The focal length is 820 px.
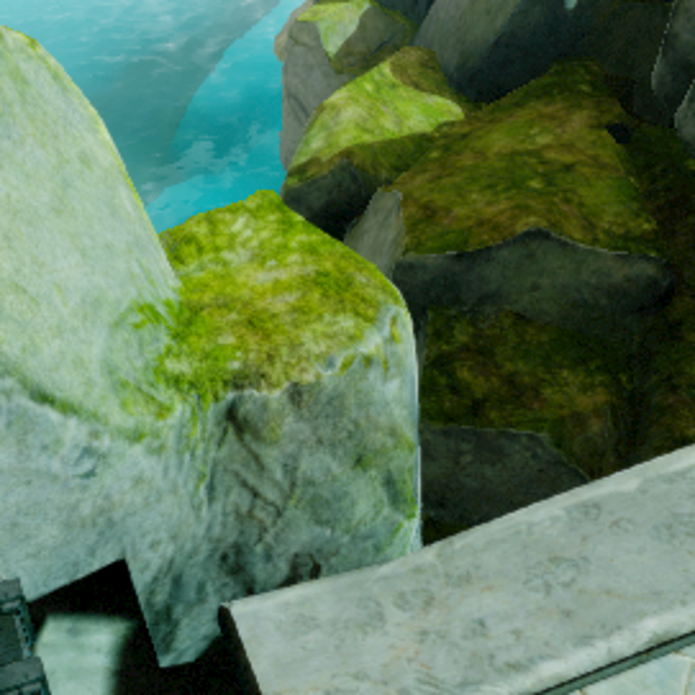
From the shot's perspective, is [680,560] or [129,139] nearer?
[680,560]

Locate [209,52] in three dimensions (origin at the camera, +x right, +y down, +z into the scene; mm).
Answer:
(-8112, -16493, 46867)

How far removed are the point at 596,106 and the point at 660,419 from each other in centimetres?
654

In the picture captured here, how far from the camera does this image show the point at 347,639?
328cm

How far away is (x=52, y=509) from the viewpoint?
3488mm

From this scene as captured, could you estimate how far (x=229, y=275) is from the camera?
4.68m

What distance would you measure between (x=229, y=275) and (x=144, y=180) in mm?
35833

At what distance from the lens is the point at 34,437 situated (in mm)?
3270

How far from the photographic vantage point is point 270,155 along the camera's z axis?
26517 millimetres

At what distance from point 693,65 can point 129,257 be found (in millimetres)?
11381

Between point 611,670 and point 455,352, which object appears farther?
point 455,352

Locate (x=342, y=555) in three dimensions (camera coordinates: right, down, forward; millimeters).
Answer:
(-54, 1137, 4475)

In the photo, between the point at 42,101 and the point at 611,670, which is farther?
the point at 42,101

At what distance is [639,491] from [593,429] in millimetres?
7997

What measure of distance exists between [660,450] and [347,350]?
8035mm

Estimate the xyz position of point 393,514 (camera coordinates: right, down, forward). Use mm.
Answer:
(214, 907, 4499)

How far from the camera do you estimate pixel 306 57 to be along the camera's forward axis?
73.2 ft

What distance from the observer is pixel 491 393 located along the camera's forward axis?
11908 mm

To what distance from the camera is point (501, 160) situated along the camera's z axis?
14395 mm

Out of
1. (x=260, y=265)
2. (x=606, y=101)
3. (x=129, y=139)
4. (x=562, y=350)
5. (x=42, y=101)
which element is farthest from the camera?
(x=129, y=139)

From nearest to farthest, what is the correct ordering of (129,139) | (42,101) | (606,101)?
(42,101) → (606,101) → (129,139)

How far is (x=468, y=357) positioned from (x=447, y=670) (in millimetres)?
9344

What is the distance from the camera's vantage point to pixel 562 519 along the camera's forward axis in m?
3.72
